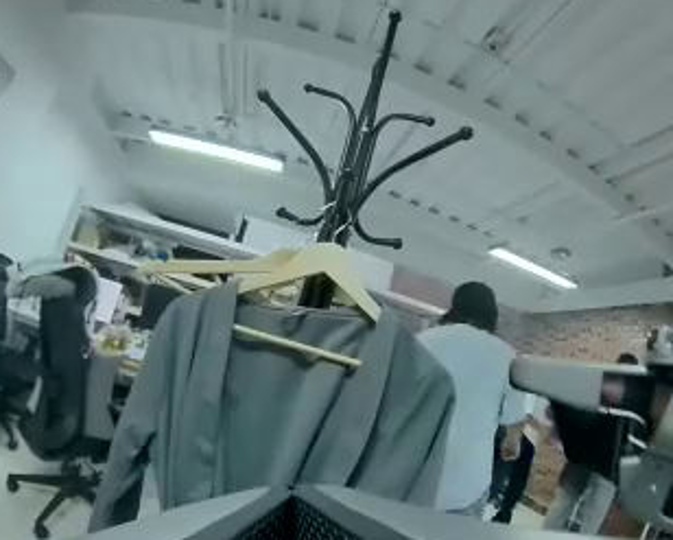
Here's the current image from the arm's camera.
Point to any garment, then give the depth in m.

x=250, y=401, 0.42 meters

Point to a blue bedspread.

The camera can't see the blue bedspread from here.

